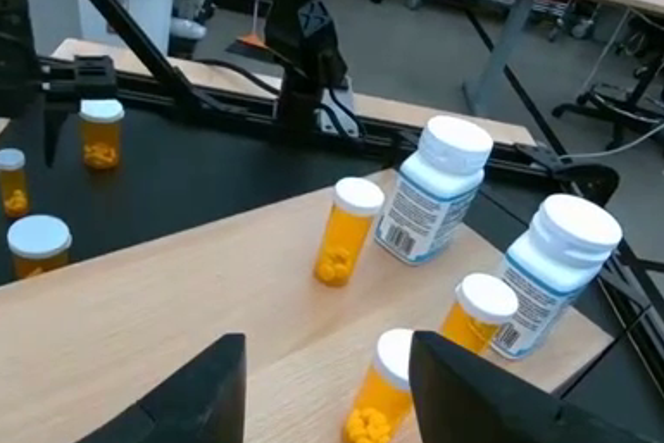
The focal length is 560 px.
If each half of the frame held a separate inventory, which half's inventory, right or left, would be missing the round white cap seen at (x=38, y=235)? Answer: Right.
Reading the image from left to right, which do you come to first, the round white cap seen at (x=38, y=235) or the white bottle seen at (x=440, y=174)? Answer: The round white cap.
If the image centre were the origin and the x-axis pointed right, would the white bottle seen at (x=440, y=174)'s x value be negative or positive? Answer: Positive.
